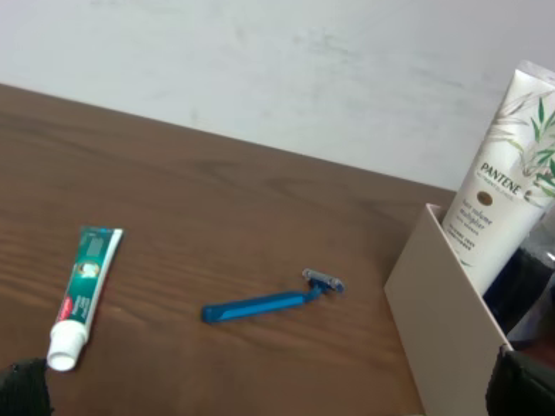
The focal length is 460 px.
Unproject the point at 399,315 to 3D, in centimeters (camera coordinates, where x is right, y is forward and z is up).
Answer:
(9.9, 37.7, -8.8)

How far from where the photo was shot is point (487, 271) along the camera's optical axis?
0.332 m

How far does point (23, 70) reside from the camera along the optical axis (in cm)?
56.3

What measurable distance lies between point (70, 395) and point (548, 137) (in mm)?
321

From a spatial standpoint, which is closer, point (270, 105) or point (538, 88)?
point (538, 88)

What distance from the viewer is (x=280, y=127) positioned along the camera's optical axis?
2.001 ft

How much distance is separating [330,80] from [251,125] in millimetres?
115

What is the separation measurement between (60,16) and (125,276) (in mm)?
361

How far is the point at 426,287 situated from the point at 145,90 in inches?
16.56

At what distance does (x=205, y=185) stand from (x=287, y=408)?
0.877 ft

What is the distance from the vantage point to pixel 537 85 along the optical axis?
293 mm

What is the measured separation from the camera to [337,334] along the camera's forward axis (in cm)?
35.4

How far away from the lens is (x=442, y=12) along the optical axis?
0.537 metres

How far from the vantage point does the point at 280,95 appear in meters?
0.587

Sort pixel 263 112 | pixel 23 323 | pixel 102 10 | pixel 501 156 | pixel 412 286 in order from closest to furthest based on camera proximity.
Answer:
pixel 23 323 < pixel 501 156 < pixel 412 286 < pixel 102 10 < pixel 263 112

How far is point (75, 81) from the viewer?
57.3 centimetres

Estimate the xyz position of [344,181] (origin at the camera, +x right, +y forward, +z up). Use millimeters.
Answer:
(85, 594, 34)

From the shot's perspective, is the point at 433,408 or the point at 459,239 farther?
the point at 459,239

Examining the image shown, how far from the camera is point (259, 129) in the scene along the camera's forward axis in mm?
611

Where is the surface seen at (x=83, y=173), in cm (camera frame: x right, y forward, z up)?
(-19.2, 44.7, 3.3)

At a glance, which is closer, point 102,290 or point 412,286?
point 102,290

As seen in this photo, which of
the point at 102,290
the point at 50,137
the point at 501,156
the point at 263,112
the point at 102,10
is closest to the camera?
the point at 501,156

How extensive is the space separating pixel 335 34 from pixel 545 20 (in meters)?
0.241
